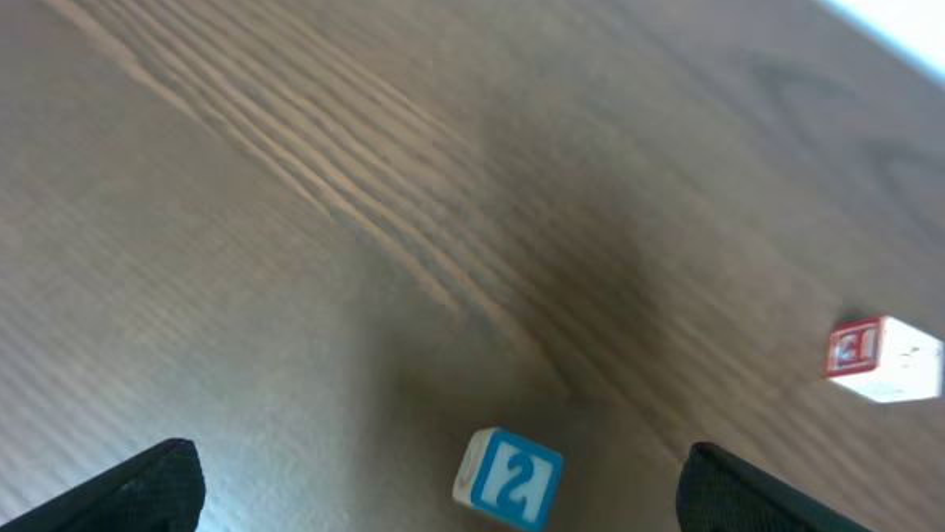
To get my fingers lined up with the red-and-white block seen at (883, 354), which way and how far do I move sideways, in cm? 21.0 centimetres right
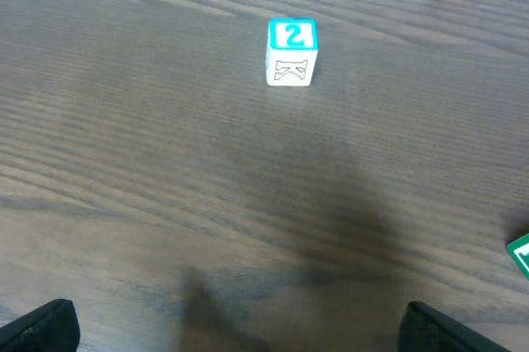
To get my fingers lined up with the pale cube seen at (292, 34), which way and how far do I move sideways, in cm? 3.5 centimetres right
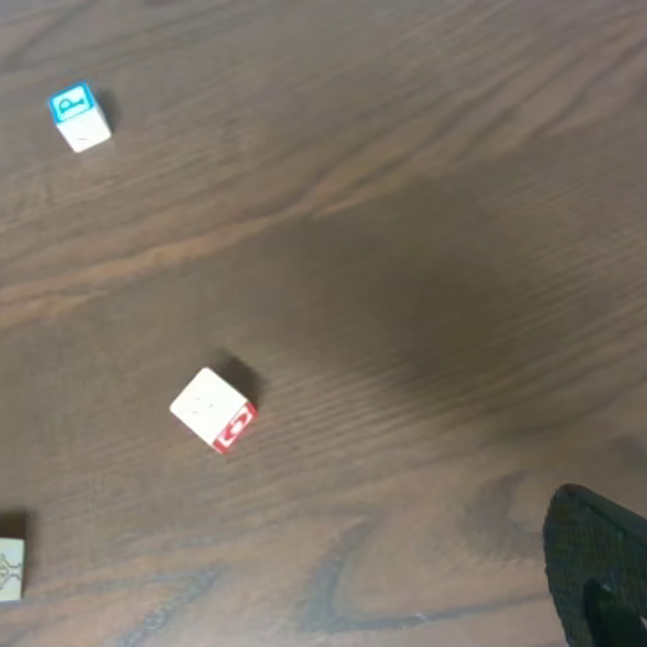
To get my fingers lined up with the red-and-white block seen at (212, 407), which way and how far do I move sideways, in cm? 2.2 centimetres left
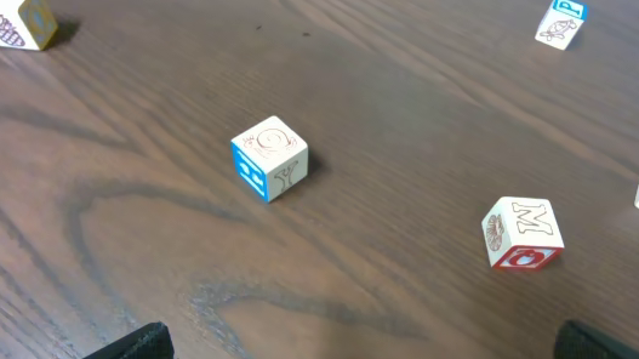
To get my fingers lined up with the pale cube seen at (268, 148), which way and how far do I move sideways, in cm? 4.8 centimetres left
